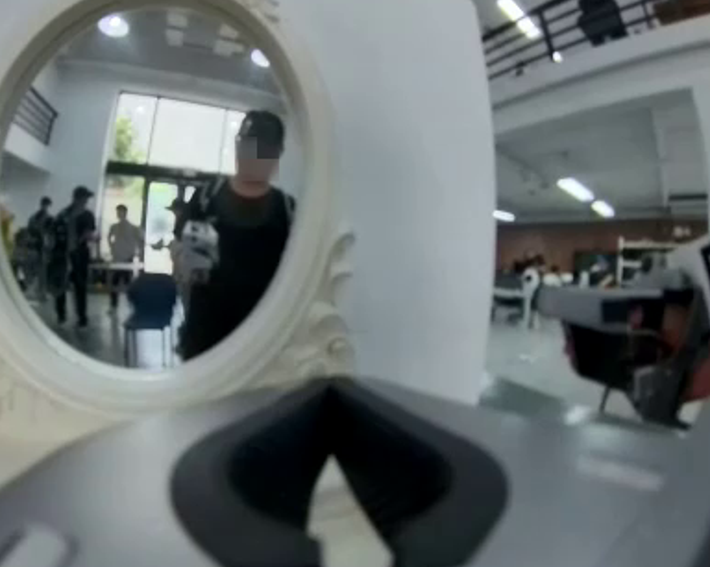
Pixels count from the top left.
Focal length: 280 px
[INFO] nearest to cam (point (333, 185)|point (171, 231)): Point (171, 231).
[INFO] Distance (point (171, 231), point (333, 185)): 24 cm.
[INFO] point (130, 34) distance to camera: 22 cm.
[INFO] point (228, 174) to point (224, 102) straight line: 11 cm.
[INFO] deeper object, point (224, 102) vs point (361, 252): Point (361, 252).
